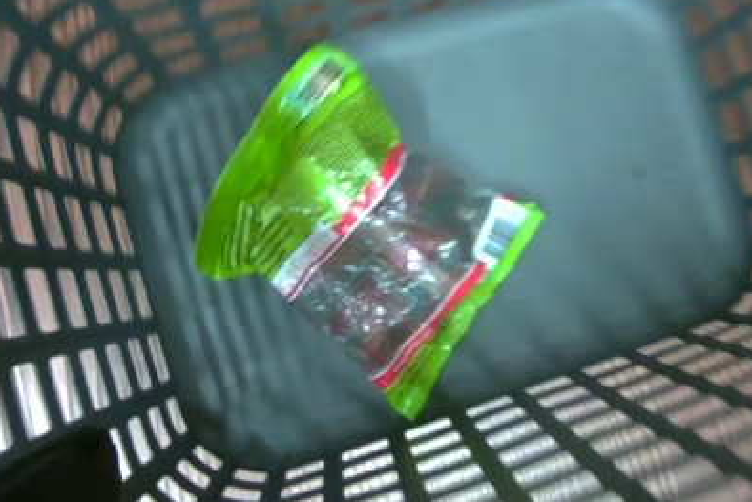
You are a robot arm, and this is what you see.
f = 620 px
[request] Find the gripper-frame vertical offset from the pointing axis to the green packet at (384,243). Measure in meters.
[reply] The up/down move of the end effector in its own frame that lines it up with the green packet at (384,243) is 0.068 meters down.
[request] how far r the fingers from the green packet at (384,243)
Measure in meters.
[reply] The fingertips are 0.229 meters from the green packet at (384,243).
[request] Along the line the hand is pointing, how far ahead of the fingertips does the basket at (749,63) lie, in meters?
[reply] Looks like 0.295 meters.
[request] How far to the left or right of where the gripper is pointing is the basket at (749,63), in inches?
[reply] It's 7.1 inches to the right.
